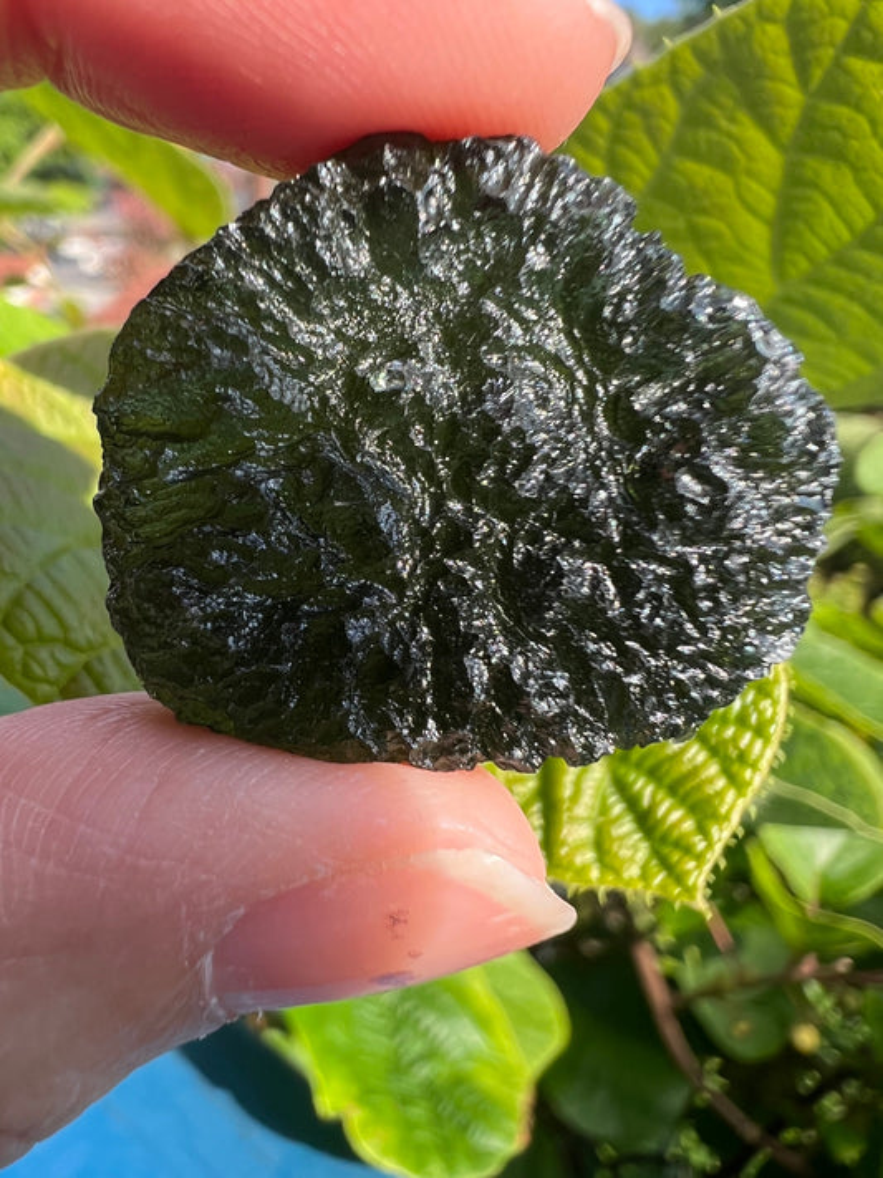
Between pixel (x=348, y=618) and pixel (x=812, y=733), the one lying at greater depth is pixel (x=812, y=733).
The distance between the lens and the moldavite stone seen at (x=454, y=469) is 3 inches.
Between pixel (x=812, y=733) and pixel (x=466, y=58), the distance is 2 inches.
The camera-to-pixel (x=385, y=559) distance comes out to 3 inches.
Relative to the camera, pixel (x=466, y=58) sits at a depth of 4 inches.
